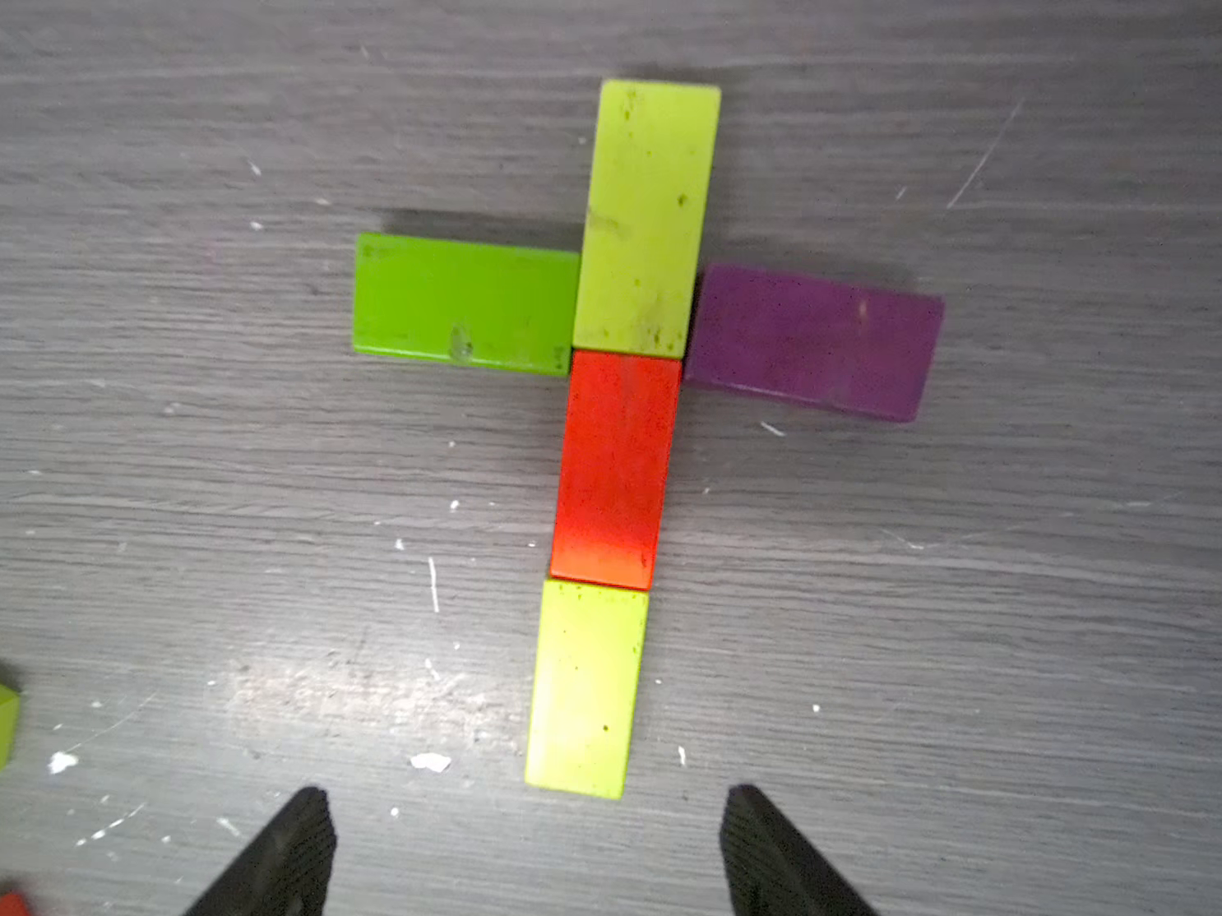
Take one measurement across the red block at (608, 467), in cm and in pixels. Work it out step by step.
True span: about 2.8 cm
Endpoints: (562, 461), (666, 476)
Apparent span = sqrt((666 - 562)^2 + (476 - 461)^2) = 105 px
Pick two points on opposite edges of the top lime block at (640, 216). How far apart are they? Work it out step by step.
True span: about 2.8 cm
Endpoints: (588, 210), (702, 224)
Apparent span = sqrt((702 - 588)^2 + (224 - 210)^2) = 115 px
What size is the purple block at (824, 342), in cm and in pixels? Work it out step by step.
True span: about 5.8 cm
Endpoints: (695, 319), (931, 362)
Apparent span = sqrt((931 - 695)^2 + (362 - 319)^2) = 240 px
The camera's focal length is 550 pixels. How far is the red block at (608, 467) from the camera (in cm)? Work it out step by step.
Distance from the camera = focal length * true span / apparent span = 550 * 2.8 / 105 = 14.7 cm
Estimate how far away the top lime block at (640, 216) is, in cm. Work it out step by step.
Distance from the camera = focal length * true span / apparent span = 550 * 2.8 / 115 = 13.4 cm
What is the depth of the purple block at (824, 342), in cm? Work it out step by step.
Distance from the camera = focal length * true span / apparent span = 550 * 5.8 / 240 = 13.3 cm
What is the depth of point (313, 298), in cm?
16.3
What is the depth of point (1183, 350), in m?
0.139
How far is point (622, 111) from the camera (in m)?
0.135
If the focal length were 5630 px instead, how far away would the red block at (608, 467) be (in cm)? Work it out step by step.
Distance from the camera = focal length * true span / apparent span = 5630 * 2.8 / 105 = 150.1 cm
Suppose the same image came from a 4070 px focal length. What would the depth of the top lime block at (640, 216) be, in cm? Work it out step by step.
Distance from the camera = focal length * true span / apparent span = 4070 * 2.8 / 115 = 99.1 cm
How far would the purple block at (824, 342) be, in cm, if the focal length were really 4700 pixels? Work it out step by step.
Distance from the camera = focal length * true span / apparent span = 4700 * 5.8 / 240 = 113.6 cm
